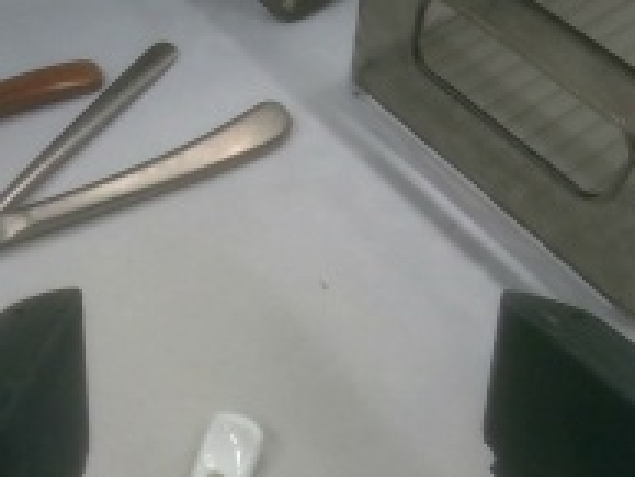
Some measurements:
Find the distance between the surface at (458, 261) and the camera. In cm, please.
About 25.3 cm

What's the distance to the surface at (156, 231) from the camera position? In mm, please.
About 252 mm

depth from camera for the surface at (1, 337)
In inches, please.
About 3.3 in

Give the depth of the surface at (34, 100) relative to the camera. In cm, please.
About 28.1 cm

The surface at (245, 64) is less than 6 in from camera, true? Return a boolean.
False

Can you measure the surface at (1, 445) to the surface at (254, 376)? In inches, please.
About 6.3 in

